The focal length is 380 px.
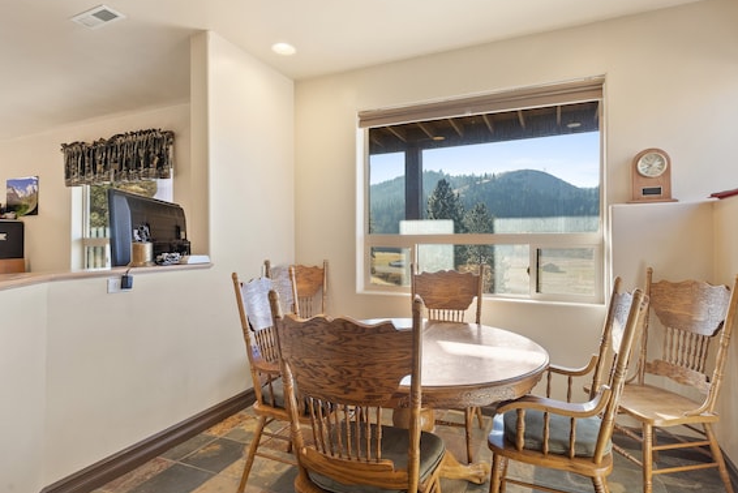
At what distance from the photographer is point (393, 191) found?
3.27 metres

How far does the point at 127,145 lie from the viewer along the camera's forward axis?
14.4ft

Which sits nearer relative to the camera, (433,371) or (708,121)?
(433,371)

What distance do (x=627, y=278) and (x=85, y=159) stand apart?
557cm

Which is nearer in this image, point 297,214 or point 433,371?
point 433,371

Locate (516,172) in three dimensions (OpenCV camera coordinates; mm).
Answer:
(1124, -559, 2813)

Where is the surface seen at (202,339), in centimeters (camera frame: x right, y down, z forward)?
(-112, 63, 265)

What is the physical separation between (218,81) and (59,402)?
212 centimetres

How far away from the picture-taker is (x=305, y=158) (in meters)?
3.44

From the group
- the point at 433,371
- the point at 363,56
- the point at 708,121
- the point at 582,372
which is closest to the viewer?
the point at 433,371

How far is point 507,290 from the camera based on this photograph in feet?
9.20

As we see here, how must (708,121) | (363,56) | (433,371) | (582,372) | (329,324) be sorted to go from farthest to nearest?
(363,56), (708,121), (582,372), (433,371), (329,324)

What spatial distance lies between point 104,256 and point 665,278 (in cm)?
541

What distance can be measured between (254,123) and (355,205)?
103 centimetres

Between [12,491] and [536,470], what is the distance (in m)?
2.39

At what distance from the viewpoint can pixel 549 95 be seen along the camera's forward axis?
260 cm

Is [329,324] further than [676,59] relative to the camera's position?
No

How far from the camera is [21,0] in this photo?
7.63ft

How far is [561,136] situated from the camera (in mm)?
2687

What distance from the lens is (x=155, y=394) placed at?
2.34 metres

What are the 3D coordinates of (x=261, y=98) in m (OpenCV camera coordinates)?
(-0.87, -1.21, 3.11)

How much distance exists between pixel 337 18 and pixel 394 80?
740 mm

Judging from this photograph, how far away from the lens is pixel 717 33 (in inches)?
83.8
